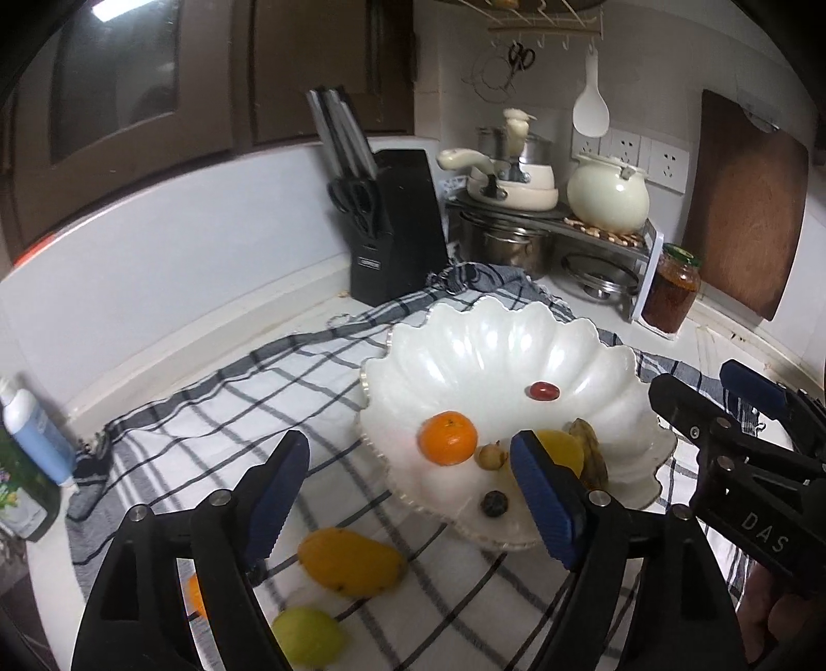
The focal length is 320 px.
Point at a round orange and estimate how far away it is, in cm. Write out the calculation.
Pixel: (448, 436)
Opposite edges: (422, 451), (473, 426)
Apparent size = √((473 - 422)² + (451 - 426)²) = 57 px
Real size ≈ 4.8 cm
Depth = focal length · real size / apparent size = 320 · 4.8 / 57 = 26.9 cm
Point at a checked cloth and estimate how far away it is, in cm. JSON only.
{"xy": [465, 606], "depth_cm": 17.0}
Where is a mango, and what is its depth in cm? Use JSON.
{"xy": [345, 562], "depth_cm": 17.3}
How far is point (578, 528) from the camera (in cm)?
6.3
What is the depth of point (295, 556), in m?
0.200
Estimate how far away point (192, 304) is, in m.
0.348
